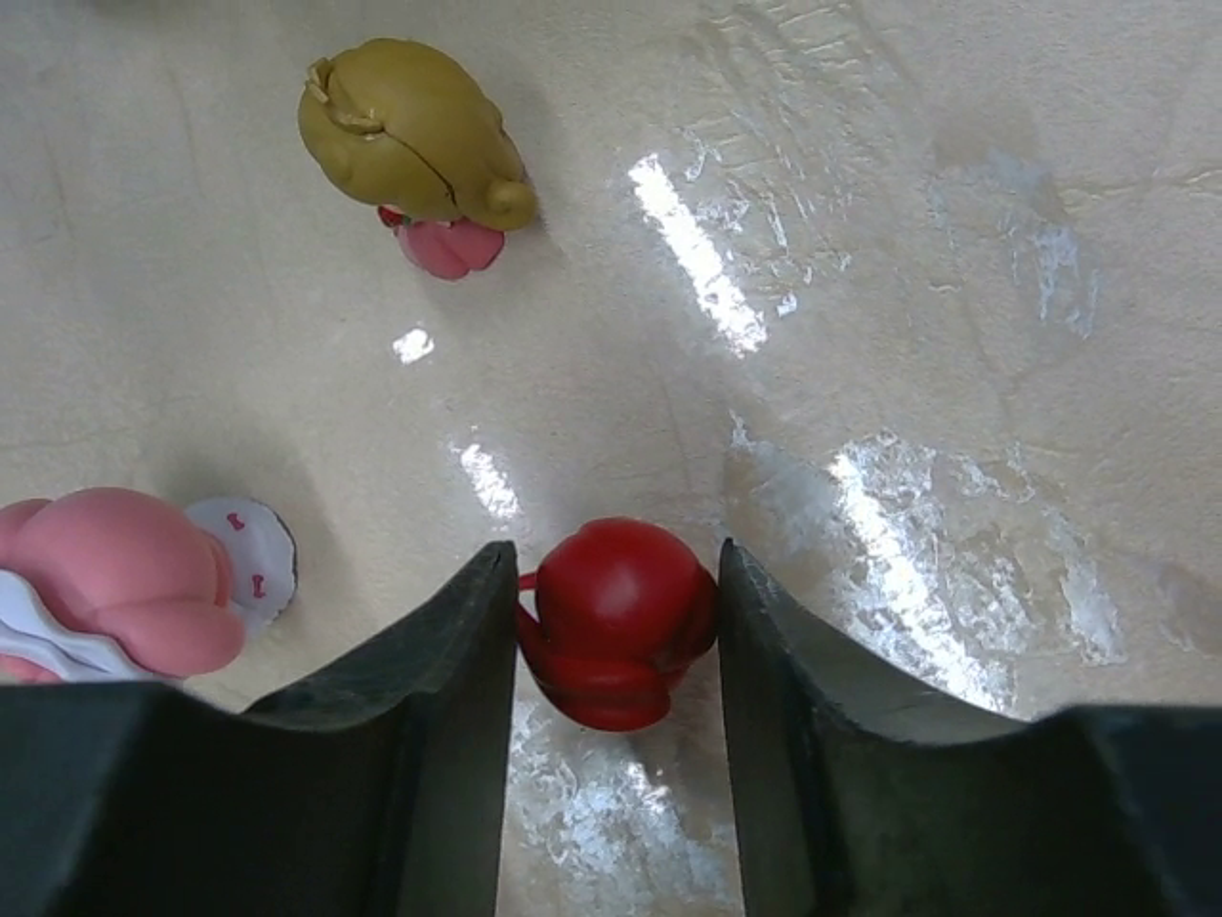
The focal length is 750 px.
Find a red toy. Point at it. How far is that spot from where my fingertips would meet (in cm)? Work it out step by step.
Where the fingertips would meet: at (619, 560), depth ~ 14.9 cm
Red toy: at (625, 593), depth ~ 12.8 cm
Forward = object depth - fingertip depth = 12.8 - 14.9 = -2.1 cm
Right of the fingertips ~ 0.1 cm
Down from the fingertips ~ 0.3 cm
Straight-line distance = sqrt(forward**2 + right**2 + down**2) = sqrt((-2.1)**2 + 0.1**2 + 0.3**2) = 2.1 cm
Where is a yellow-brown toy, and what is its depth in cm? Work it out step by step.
Location: (401, 128)
Opposite edges: (299, 117), (511, 143)
Apparent span = sqrt((511 - 299)**2 + (143 - 117)**2) = 214 px
Actual span ~ 4.2 cm
Depth = focal length * actual span / apparent span = 750 * 4.2 / 214 = 14.7 cm
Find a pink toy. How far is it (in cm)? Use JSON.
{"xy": [451, 249], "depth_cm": 17.9}
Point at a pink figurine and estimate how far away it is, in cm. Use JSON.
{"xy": [125, 587], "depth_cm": 14.4}
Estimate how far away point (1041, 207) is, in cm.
16.3
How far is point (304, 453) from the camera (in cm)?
19.3
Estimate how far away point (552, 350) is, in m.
0.182
